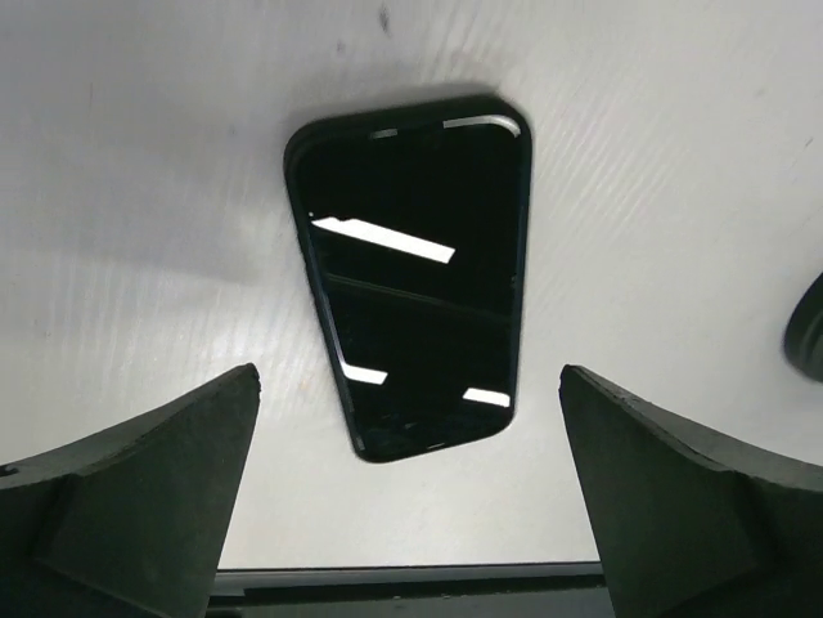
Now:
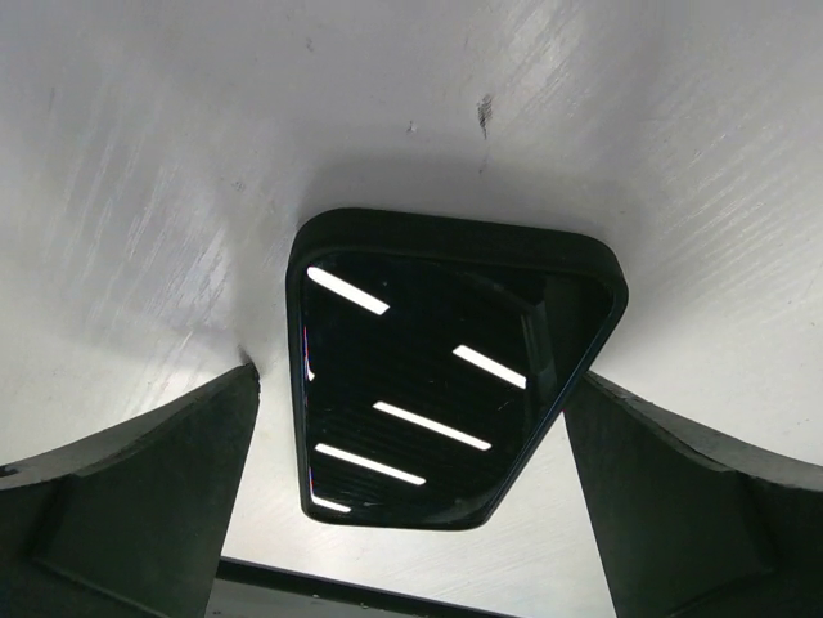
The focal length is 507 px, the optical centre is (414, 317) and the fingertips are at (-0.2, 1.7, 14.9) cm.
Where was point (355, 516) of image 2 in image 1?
[402, 448]
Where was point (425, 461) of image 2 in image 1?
[442, 358]
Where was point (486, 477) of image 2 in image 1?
[499, 357]
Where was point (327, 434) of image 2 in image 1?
[356, 353]
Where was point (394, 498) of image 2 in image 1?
[428, 411]
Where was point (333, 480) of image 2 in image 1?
[372, 403]
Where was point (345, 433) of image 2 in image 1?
[368, 347]
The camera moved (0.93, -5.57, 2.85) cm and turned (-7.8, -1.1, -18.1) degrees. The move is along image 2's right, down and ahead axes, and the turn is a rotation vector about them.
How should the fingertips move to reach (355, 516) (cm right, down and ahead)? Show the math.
Same point in image 1: (402, 448)
Lens distortion: small
Corrected for the turn = (402, 448) rotated by (7.8, 1.1, 18.1) degrees = (383, 369)
Parallax in y = 369 − 516 = -147 px
Pixels from centre = 369 − 317 = 52 px
Depth = (focal length × move down − pixels from centre × move ahead) ÷ parallax = (507 × (-5.57) − 52 × 2.85) ÷ (-147) = (-2823.99 − 148.2) ÷ (-147) = -2972.19 ÷ (-147) = 20.2 cm
Right of the camera = (x − centre x) × depth ÷ focal length = (355 − 414) × 20.2 ÷ 507 = -2.4 cm
Down from the camera = (y − centre y) × depth ÷ focal length = (516 − 317) × 20.2 ÷ 507 = 7.9 cm
From the fingertips = (right, down, depth) − fingertips = (-2.4, 7.9, 20.2) − (-0.2, 1.7, 14.9) = (-2.2, 6.2, 5.3) cm
Between the fingers? no
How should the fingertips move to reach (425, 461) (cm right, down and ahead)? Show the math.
Same point in image 1: (442, 358)
Lens distortion: small
Corrected for the turn = (442, 358) rotated by (7.8, 1.1, 18.1) degrees = (448, 298)
Parallax in y = 298 − 461 = -163 px
Pixels from centre = 298 − 317 = -19 px
Depth = (focal length × move down − pixels from centre × move ahead) ÷ parallax = (507 × (-5.57) − (-19) × 2.85) ÷ (-163) = (-2823.99 − (-54.15)) ÷ (-163) = -2769.84 ÷ (-163) = 17.0 cm
Right of the camera = (x − centre x) × depth ÷ focal length = (425 − 414) × 17.0 ÷ 507 = 0.4 cm
Down from the camera = (y − centre y) × depth ÷ focal length = (461 − 317) × 17.0 ÷ 507 = 4.8 cm
From the fingertips = (right, down, depth) − fingertips = (0.4, 4.8, 17.0) − (-0.2, 1.7, 14.9) = (0.6, 3.1, 2.1) cm
Between the fingers? no
